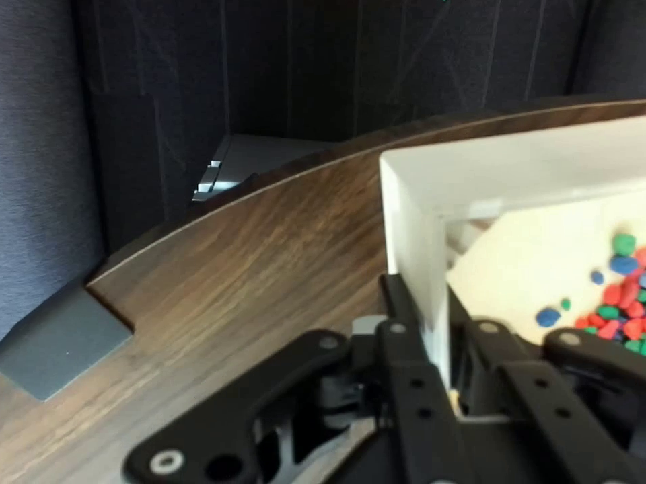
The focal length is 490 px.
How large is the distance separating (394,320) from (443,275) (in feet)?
0.06

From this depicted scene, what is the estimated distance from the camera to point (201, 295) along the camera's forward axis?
0.20m

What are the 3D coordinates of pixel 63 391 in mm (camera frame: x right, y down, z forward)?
(-115, 66, 220)

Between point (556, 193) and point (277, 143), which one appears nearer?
point (556, 193)

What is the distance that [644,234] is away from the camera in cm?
20.4

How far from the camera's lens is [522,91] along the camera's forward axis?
1.23m

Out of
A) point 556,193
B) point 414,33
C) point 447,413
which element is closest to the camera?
point 447,413

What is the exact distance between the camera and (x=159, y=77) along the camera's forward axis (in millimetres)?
1150

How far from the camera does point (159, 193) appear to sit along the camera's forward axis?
126.0cm

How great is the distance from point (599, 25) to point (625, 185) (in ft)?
4.00

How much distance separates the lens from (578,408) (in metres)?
0.09

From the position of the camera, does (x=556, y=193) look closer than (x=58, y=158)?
Yes

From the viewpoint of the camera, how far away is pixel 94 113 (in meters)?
1.18

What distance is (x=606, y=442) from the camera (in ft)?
0.25

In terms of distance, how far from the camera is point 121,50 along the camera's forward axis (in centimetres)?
112.2

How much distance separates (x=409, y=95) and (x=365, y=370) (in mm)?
1179

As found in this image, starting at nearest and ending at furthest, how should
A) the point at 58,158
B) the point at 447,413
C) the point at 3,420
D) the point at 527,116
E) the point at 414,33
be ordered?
1. the point at 447,413
2. the point at 527,116
3. the point at 3,420
4. the point at 58,158
5. the point at 414,33

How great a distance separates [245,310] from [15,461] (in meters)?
0.14

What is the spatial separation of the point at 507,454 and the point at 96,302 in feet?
0.55

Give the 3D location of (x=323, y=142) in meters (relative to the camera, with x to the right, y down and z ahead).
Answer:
(0.001, -0.250, 1.236)

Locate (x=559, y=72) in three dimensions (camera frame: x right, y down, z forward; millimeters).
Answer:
(583, -419, 1216)

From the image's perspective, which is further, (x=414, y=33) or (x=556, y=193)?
(x=414, y=33)

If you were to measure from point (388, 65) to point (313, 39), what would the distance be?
18.9 centimetres
